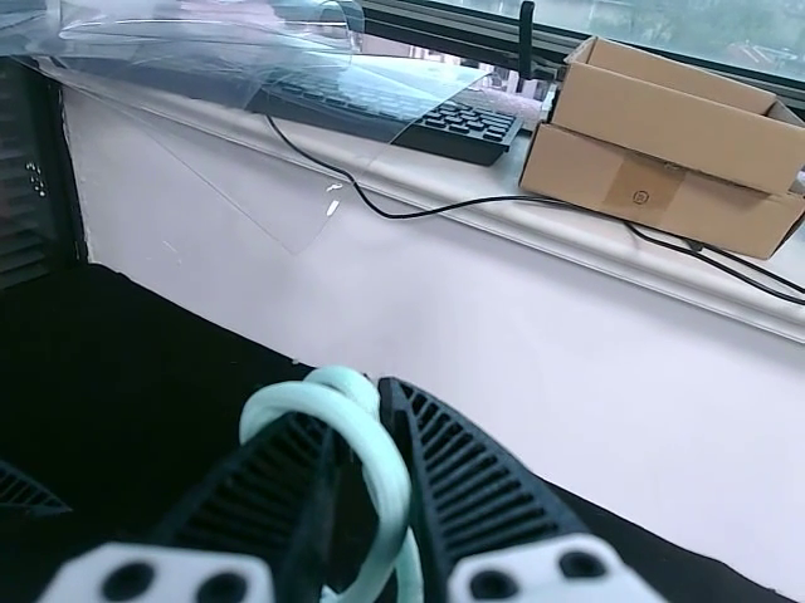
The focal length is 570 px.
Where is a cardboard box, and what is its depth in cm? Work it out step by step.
Pixel: (588, 172)
Endpoints: (654, 226), (671, 165)
Size in pixels = √((671 − 654)² + (226 − 165)²) = 63 px
Real size ≈ 4.2 cm
Distance from the camera = focal length × real size / size in pixels = 570 × 4.2 / 63 = 38.0 cm
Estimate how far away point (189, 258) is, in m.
0.594
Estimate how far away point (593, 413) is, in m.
0.480
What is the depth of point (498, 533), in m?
0.086
